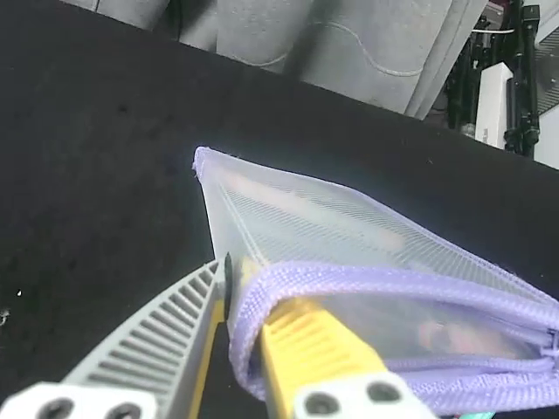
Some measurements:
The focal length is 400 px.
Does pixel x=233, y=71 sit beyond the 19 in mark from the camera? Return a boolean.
false
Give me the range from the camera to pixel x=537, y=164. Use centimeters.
About 39.9 cm from the camera.
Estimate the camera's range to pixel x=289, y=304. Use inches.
4.4 in.
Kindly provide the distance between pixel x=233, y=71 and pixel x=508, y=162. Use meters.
They're about 0.285 m apart.
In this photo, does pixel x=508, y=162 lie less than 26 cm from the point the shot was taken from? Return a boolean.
false
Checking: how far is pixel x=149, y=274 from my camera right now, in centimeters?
31.1 cm or so.
